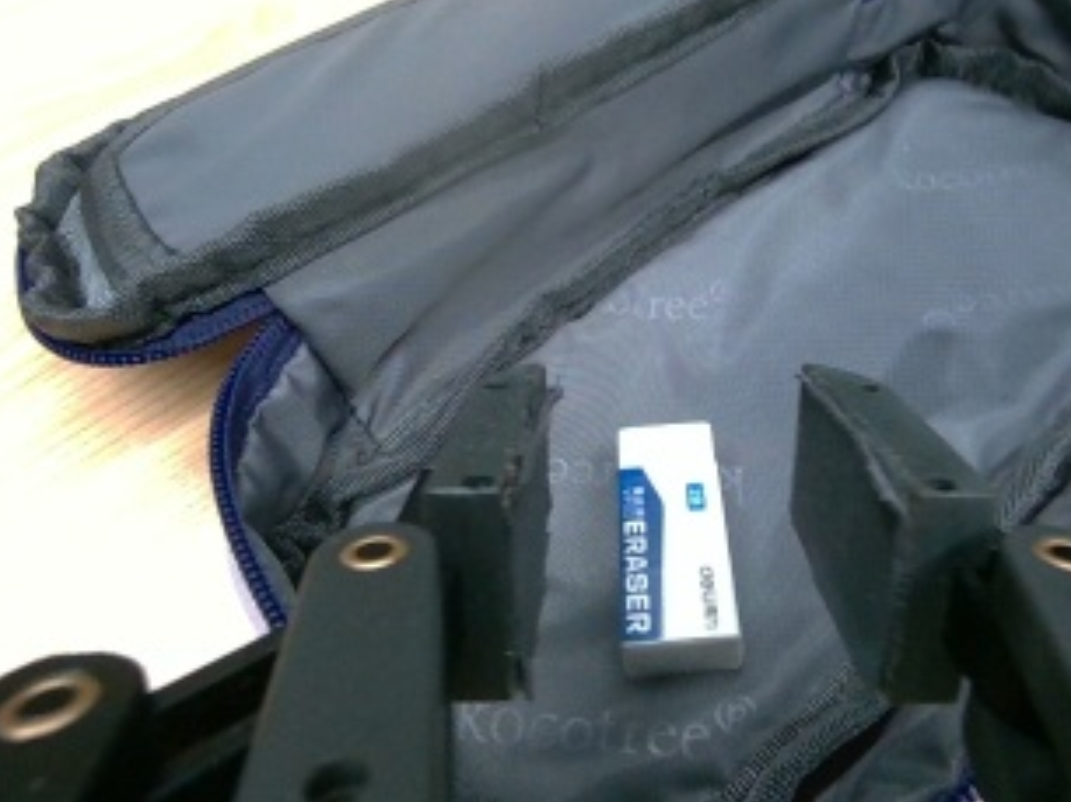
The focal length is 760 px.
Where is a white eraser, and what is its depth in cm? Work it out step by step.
Position in the image: (670, 548)
Edge pixels: (665, 423), (685, 671)
Apparent span = sqrt((685 - 665)**2 + (671 - 423)**2) = 249 px
Actual span ~ 4.2 cm
Depth = focal length * actual span / apparent span = 760 * 4.2 / 249 = 12.8 cm
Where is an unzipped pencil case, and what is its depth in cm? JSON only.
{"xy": [978, 229], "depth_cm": 17.4}
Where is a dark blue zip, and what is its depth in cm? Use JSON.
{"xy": [232, 422], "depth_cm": 12.0}
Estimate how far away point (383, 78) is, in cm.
16.7
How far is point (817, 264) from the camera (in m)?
0.171
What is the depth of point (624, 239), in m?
0.174
